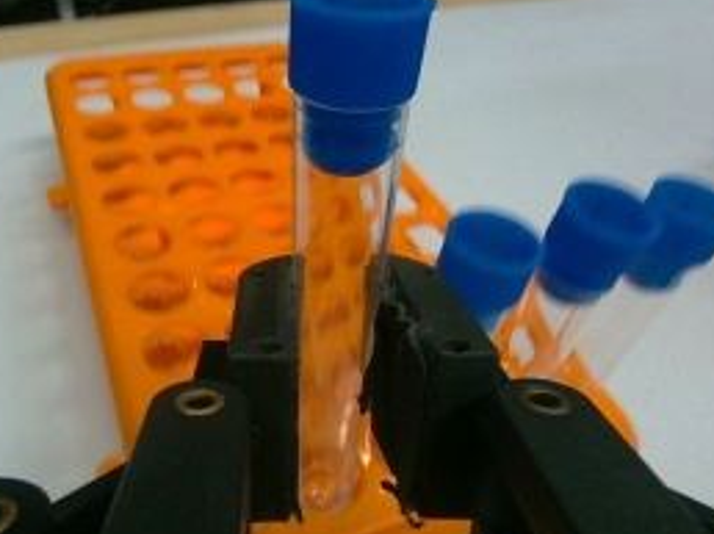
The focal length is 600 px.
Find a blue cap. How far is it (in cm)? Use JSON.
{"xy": [701, 214], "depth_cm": 11.2}
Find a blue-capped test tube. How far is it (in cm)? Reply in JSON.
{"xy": [358, 15], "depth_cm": 5.6}
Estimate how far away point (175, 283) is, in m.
0.180
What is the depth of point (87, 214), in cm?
19.7
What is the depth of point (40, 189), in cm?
28.2
